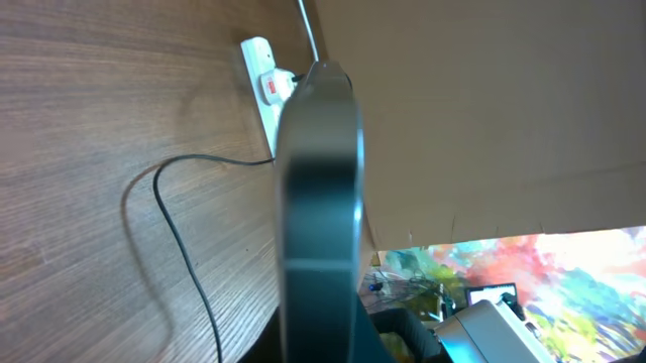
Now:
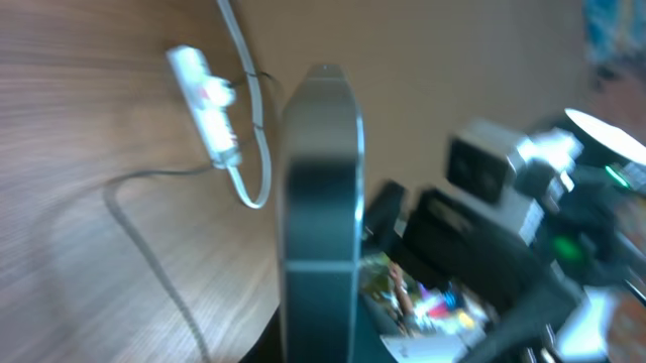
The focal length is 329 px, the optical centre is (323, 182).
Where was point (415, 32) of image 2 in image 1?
[506, 33]
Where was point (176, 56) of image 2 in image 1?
[248, 47]
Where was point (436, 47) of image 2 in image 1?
[530, 51]
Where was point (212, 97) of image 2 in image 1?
[278, 90]
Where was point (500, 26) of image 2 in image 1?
[617, 27]
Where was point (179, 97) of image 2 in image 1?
[246, 89]
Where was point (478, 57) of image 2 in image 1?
[583, 65]
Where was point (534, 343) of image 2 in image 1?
moved
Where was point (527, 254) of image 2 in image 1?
moved
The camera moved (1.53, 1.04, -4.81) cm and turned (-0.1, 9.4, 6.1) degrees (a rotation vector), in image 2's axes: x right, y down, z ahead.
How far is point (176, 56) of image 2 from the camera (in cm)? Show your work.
Same point in image 1: (248, 47)
Lens distortion: small
With the camera's turn undone = (248, 47) rotated by (0.1, -9.4, -6.1) degrees = (173, 51)
Parallax in y = 51 - 56 = -5 px, too small to triangulate
Depth: about 51.2 cm
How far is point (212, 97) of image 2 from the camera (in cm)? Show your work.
Same point in image 1: (278, 90)
Lens distortion: small
With the camera's turn undone = (278, 90) rotated by (0.1, -9.4, -6.1) degrees = (211, 94)
Parallax in y = 94 - 97 = -3 px, too small to triangulate
Depth: about 51.7 cm
